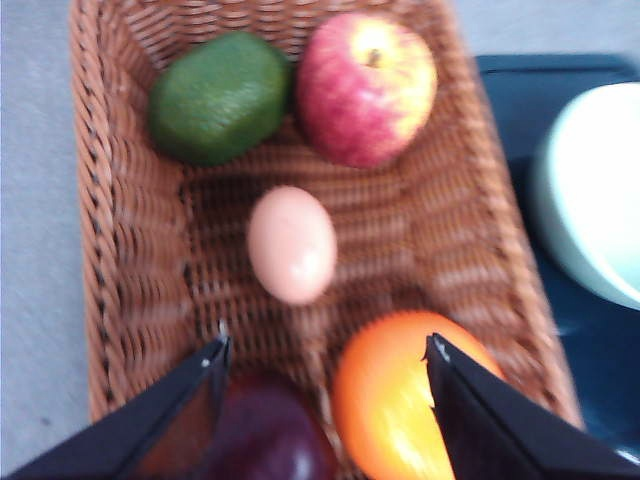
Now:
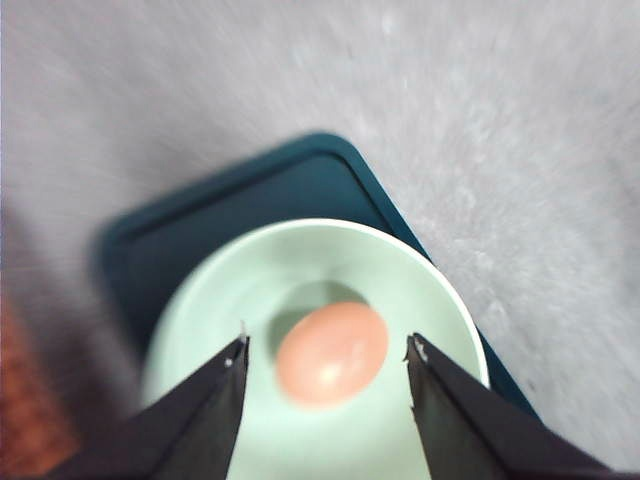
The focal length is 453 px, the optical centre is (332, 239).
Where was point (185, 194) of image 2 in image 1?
[532, 59]
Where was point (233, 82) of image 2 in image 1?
out of view
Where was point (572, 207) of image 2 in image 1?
out of view
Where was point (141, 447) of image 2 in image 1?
on the gripper
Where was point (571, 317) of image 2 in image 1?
out of view
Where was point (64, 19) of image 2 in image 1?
out of view
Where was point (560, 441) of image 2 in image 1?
on the gripper
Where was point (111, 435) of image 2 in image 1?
on the gripper
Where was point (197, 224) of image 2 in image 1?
[533, 84]
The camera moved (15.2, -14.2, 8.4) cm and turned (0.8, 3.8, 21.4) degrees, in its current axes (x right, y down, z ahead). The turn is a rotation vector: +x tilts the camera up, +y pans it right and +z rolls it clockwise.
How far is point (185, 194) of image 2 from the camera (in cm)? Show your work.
Match in image 1: (532, 59)
Lens distortion: small
Corrected for the turn = (532, 59) rotated by (-0.8, -3.8, -21.4) degrees = (421, 17)
Shift in x = 421 - 185 = 236 px
Pixels from centre = 421 - 332 = 89 px
Depth = (focal length · move right - pixels from centre · move ahead) / shift = (453 · 15.2 - 89 · 8.4) / 236 = (6885.6 - 747.6) / 236 = 6138 / 236 = 26.0 cm
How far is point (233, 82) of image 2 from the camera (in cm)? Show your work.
Match in image 1: out of view, so can't triangulate
Depth ≈ 29.9 cm
